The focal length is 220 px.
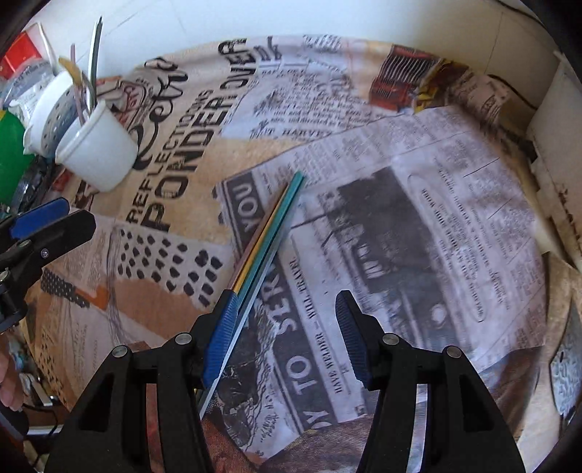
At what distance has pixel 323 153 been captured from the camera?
0.183 metres

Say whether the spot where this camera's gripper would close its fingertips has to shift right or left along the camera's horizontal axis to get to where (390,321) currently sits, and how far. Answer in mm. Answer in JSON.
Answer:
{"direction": "right", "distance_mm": 69}

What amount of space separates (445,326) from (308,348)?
100 mm

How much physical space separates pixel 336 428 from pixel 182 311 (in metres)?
0.143

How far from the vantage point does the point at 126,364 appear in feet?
0.182

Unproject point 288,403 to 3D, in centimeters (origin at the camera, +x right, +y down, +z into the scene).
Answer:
(0.3, 10.9, 12.2)

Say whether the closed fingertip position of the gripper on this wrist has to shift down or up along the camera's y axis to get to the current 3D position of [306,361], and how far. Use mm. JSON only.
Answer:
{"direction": "down", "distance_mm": 42}

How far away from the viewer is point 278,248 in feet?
0.519

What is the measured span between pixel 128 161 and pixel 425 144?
13.15 inches

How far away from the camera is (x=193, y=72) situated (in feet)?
0.875

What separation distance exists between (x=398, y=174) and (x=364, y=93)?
12.1 cm

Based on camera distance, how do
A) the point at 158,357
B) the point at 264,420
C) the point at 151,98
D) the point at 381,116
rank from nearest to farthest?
1. the point at 158,357
2. the point at 264,420
3. the point at 381,116
4. the point at 151,98

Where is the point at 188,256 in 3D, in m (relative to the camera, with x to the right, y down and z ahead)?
(-0.078, 0.013, 0.170)

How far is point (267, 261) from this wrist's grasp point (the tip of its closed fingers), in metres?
0.034

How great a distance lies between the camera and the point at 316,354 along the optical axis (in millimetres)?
131

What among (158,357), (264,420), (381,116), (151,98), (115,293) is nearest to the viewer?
(158,357)

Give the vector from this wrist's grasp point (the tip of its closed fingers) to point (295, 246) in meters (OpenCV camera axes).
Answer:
(0.007, -0.032, 0.028)

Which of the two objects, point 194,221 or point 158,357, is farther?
point 194,221

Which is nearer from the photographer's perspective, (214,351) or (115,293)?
(214,351)

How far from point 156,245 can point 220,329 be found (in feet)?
0.428

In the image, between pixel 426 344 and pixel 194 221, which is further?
pixel 194 221

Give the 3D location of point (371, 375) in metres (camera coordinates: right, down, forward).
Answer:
(0.030, 0.046, 0.063)

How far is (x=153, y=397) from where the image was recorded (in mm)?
131

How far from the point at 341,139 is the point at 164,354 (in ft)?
0.667

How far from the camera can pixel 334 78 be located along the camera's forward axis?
225 millimetres

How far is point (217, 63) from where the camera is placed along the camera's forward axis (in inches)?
9.87

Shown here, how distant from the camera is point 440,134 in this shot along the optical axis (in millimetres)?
176
